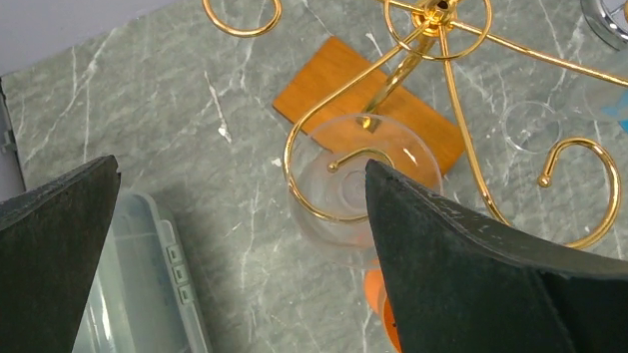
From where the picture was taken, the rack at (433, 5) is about 22.6 cm away.
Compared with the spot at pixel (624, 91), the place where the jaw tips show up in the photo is lower.
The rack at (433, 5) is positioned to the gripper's right.
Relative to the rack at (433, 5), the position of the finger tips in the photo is lower.
